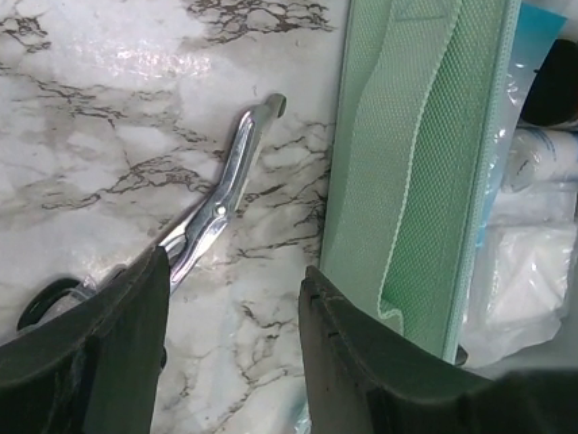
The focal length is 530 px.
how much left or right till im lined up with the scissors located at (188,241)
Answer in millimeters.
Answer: left 20 mm
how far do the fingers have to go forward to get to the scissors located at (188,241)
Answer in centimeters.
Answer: 5.3 cm
